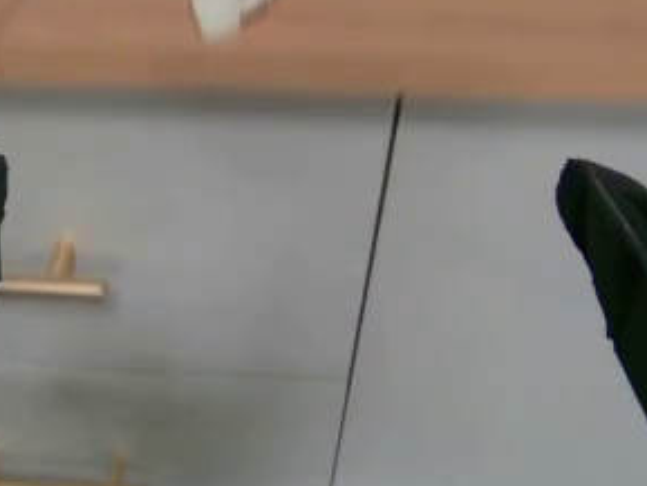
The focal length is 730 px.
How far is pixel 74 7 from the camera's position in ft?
1.017

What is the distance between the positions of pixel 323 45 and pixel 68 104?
12.9 centimetres

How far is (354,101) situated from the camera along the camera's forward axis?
356mm

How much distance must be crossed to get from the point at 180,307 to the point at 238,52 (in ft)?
0.743

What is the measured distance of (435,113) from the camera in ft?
1.210

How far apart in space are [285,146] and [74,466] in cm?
41.1

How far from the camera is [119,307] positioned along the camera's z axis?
1.573 feet

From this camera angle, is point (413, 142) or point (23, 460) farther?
point (23, 460)

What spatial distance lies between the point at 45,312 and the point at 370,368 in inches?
9.48

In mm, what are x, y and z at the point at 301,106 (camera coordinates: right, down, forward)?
(-12, -67, 354)

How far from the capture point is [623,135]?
1.264 ft

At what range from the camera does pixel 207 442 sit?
24.43 inches

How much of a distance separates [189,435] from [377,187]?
1.030 ft

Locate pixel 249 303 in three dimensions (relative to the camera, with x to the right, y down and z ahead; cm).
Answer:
(-5.0, 3.9, 48.5)

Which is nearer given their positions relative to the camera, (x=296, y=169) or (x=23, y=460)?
(x=296, y=169)

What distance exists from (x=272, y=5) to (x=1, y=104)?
140mm

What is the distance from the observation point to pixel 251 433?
612 millimetres

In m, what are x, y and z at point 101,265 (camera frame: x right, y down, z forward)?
(-0.137, 0.014, 0.442)

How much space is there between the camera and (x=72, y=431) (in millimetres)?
599

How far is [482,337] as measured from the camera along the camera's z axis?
1.776ft
